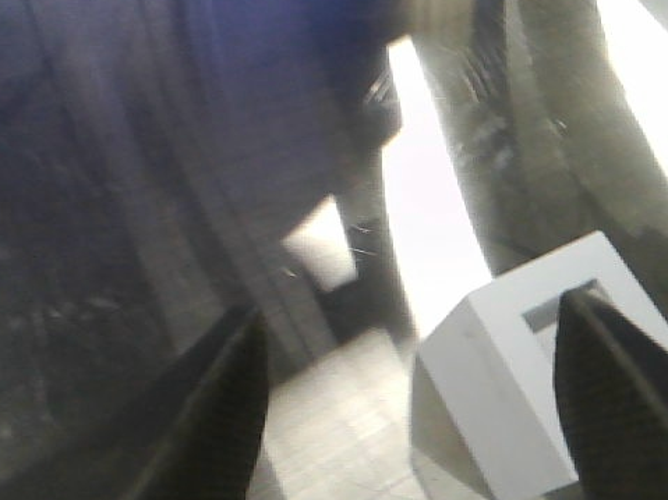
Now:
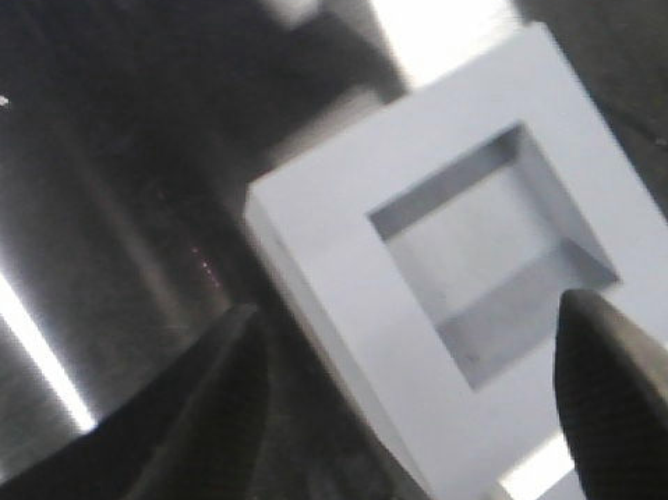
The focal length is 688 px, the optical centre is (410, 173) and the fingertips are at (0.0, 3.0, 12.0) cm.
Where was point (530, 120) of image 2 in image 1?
[600, 277]
